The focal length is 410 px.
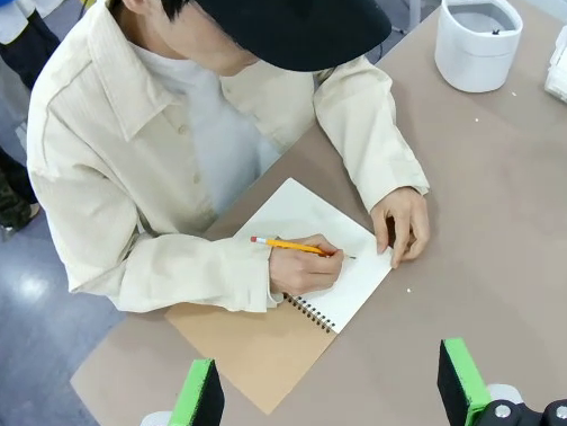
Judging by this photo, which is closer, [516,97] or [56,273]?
[516,97]

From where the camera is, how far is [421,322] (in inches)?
19.60

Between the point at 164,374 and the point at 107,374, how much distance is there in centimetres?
9.8

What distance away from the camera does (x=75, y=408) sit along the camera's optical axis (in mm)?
1337

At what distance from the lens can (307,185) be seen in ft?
2.008

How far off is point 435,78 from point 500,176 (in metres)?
0.219

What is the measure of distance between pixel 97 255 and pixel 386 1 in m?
2.268

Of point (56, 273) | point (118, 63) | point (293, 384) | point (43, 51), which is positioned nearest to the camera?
point (118, 63)

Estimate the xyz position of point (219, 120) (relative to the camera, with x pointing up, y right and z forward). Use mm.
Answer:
(130, -89, 555)

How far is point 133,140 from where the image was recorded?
1.511 ft

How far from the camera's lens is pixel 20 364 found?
1.452 metres

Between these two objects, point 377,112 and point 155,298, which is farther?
point 377,112

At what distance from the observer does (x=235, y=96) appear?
0.552 metres

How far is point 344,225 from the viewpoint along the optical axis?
0.574 m

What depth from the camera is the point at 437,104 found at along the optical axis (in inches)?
25.34

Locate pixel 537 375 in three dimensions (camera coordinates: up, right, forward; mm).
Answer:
(-212, 337, 436)

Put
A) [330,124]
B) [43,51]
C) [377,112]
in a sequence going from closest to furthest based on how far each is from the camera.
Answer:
[377,112] → [330,124] → [43,51]

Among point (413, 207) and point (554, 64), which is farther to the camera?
point (554, 64)

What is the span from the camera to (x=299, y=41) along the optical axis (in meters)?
0.250

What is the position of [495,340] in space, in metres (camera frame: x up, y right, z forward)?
(-0.166, 0.280, 0.469)

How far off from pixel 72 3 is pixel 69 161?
328.2 centimetres

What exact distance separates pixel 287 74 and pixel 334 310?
34.8 cm

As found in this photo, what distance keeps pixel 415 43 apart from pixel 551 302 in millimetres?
525
